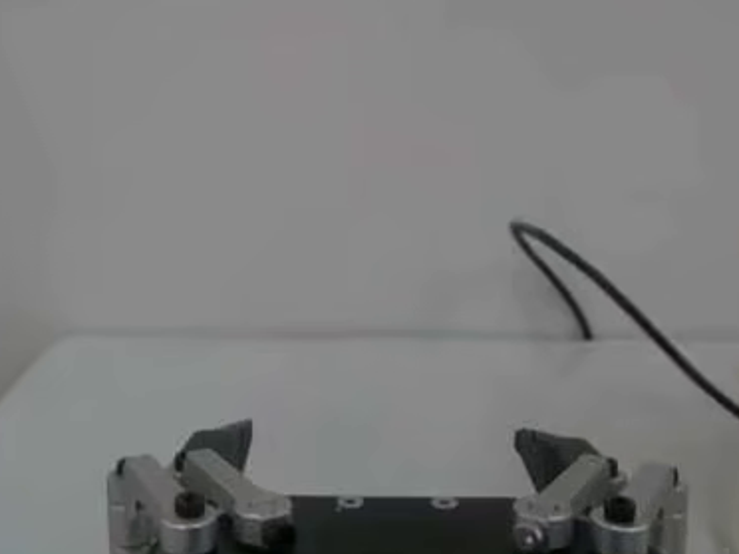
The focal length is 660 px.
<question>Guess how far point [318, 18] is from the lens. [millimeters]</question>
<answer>Approximately 460 mm.</answer>
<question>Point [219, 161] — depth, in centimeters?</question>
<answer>49.7 cm from the camera.</answer>
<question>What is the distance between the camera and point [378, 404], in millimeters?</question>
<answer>Maybe 467 mm.</answer>
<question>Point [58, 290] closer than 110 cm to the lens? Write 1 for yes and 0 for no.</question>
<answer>1</answer>
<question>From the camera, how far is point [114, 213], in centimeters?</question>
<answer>It's roughly 50.8 cm from the lens.</answer>
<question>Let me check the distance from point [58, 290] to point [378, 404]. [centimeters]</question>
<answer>approx 28.1 cm</answer>
